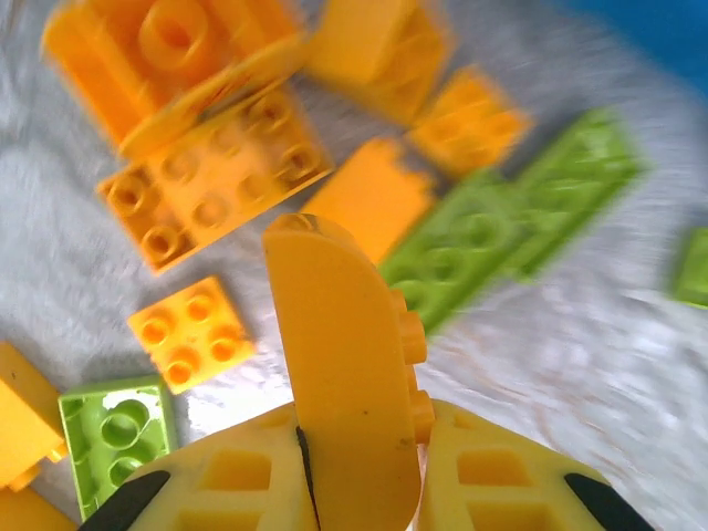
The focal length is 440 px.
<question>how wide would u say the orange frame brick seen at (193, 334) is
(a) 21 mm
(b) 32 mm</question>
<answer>(b)</answer>
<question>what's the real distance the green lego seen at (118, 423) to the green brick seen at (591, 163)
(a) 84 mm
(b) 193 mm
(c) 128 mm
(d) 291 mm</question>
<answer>(b)</answer>
